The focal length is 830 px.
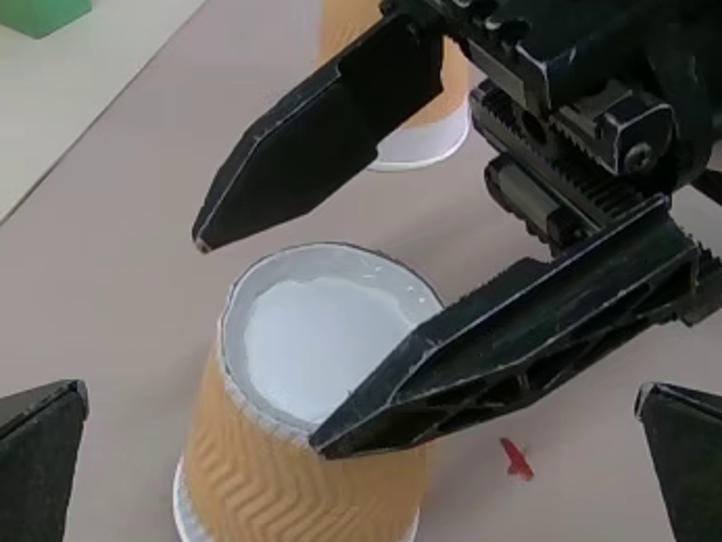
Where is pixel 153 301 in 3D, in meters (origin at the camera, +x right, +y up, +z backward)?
(-0.078, -0.011, -0.306)

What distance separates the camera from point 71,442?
0.096 metres

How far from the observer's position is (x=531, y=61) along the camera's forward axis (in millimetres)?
162

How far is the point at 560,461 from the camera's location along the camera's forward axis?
0.842ft

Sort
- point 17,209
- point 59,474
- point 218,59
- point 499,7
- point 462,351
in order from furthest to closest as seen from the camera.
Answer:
point 218,59
point 17,209
point 499,7
point 462,351
point 59,474

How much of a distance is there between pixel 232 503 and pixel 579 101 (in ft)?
0.376

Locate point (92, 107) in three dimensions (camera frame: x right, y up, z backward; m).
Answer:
(-0.129, 0.079, -0.399)

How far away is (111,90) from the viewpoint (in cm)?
40.9

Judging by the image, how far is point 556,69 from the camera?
160 millimetres

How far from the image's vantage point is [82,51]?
0.435 m

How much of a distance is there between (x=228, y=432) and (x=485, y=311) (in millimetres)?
62

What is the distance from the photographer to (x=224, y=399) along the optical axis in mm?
173

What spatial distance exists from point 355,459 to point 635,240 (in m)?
0.070

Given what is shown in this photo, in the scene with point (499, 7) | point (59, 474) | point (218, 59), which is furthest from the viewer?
point (218, 59)

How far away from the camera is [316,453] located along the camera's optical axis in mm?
161

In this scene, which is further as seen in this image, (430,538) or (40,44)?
(40,44)

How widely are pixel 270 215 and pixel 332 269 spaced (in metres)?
0.041

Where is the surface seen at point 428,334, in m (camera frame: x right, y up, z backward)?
(0.012, -0.012, -0.152)

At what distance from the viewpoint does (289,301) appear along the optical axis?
0.589 feet

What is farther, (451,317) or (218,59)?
(218,59)

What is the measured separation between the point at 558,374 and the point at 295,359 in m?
0.052

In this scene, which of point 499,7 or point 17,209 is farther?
point 17,209

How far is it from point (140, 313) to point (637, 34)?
199 mm
